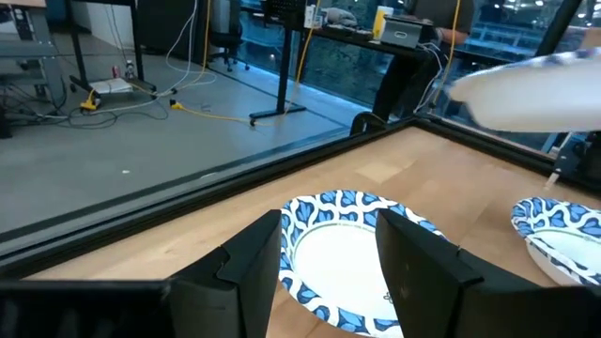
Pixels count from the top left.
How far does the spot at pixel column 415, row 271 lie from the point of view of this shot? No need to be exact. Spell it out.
Eight centimetres.

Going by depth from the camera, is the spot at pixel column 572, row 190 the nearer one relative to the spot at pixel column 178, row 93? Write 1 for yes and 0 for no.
1

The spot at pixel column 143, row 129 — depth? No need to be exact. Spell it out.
Two hundred thirty centimetres.

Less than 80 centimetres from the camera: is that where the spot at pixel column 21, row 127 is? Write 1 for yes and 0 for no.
0

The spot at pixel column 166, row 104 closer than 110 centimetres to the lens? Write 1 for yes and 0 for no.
0

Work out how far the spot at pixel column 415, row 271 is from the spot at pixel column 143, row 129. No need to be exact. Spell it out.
Two hundred fifty-seven centimetres.

